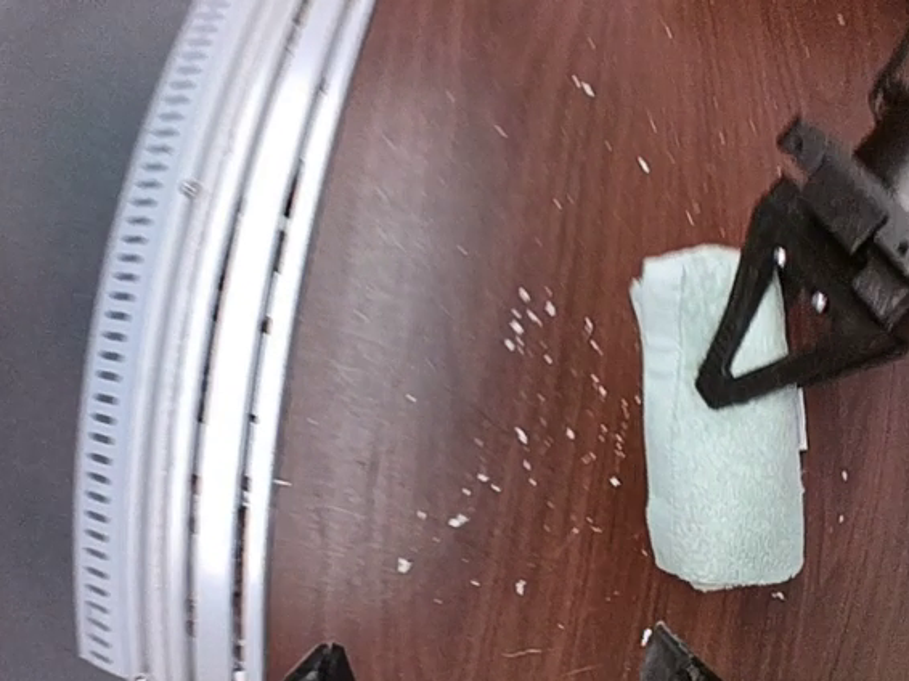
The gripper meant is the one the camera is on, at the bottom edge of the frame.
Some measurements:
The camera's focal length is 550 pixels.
| gripper tip distance to the towel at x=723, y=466 (metres) | 0.13 |
